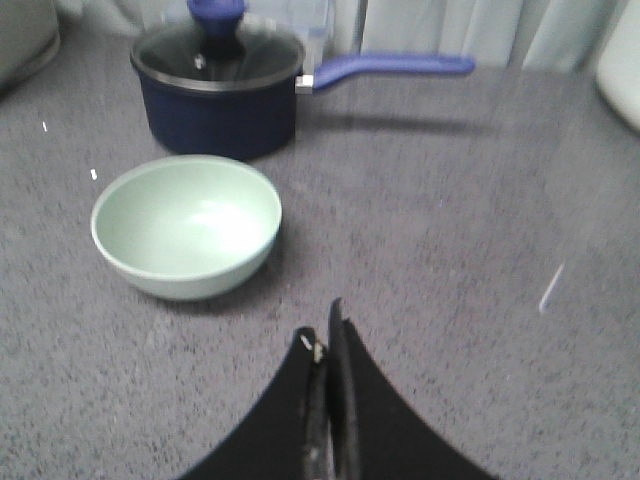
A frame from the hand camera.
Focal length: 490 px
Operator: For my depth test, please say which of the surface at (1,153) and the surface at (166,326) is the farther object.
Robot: The surface at (1,153).
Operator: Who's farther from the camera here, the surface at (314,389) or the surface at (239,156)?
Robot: The surface at (239,156).
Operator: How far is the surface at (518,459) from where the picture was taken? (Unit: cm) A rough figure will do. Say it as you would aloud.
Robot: Twenty-nine centimetres.
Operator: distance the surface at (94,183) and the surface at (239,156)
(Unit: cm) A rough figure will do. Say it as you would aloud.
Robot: Fourteen centimetres.
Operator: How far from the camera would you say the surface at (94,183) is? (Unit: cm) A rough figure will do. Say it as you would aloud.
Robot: Forty-six centimetres.
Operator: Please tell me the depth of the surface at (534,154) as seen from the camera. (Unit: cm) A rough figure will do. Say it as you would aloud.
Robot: Fifty-three centimetres.
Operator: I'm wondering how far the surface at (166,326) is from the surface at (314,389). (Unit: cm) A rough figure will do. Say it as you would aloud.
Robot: Twenty-nine centimetres.
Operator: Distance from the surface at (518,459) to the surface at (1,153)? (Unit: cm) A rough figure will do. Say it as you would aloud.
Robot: Fifty-two centimetres.
